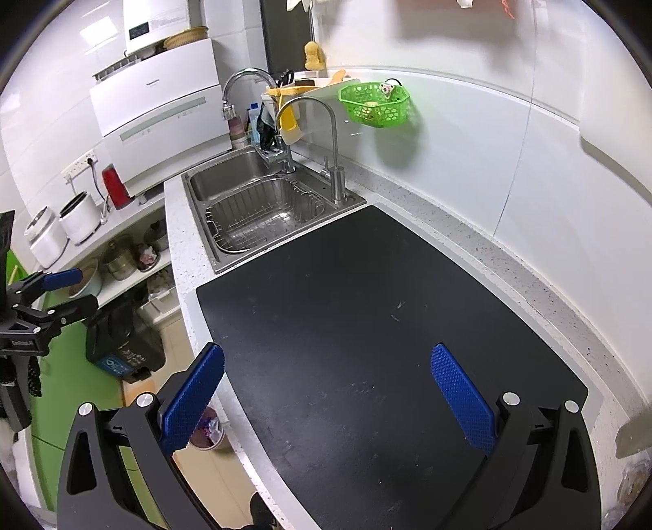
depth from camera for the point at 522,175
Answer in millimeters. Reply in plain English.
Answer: The distance between the lens and the point at 522,175 is 289 mm.
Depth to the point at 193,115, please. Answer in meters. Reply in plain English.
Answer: Relative to the camera, the point at 193,115 sits at a depth of 0.769 m.
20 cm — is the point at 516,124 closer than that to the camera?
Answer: No.
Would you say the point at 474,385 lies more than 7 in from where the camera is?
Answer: No.
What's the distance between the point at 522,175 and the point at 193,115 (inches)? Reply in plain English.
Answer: The distance of the point at 522,175 from the point at 193,115 is about 44.1 in.
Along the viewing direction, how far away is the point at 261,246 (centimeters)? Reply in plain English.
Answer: From the lens, the point at 261,246 is about 51.6 cm away.
